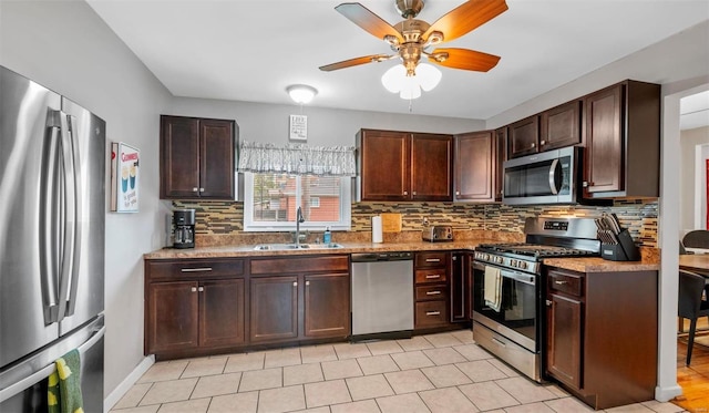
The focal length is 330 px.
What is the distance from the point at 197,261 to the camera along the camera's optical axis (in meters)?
2.85

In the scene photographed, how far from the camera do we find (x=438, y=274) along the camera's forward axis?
343 centimetres

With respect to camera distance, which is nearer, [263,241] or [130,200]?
[130,200]

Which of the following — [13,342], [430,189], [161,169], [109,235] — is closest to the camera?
[13,342]

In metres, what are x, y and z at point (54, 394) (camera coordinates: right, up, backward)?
(-1.11, -0.70, -1.21)

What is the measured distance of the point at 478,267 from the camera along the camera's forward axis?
10.3 feet

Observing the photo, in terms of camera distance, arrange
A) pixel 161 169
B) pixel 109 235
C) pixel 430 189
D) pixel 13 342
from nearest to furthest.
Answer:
pixel 13 342 → pixel 109 235 → pixel 161 169 → pixel 430 189

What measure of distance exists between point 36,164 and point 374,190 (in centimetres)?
276

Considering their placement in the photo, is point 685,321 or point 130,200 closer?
point 130,200

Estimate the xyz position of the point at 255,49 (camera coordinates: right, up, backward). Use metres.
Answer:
(-0.73, 1.15, -2.39)

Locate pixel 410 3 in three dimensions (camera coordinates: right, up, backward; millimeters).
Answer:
(305, 1105, -1782)

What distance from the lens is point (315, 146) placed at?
3660 millimetres

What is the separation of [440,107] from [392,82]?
76.7 inches

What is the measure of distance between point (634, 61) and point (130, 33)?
141 inches

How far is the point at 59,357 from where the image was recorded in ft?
4.18

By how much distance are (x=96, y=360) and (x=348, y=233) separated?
8.41 feet

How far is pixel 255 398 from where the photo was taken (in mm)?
2258

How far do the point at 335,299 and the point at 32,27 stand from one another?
2.69 meters

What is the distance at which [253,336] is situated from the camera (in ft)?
9.65

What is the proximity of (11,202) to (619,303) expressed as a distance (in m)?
3.20

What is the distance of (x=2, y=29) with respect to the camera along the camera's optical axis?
4.27 ft

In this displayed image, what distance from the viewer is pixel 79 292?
1.42 meters
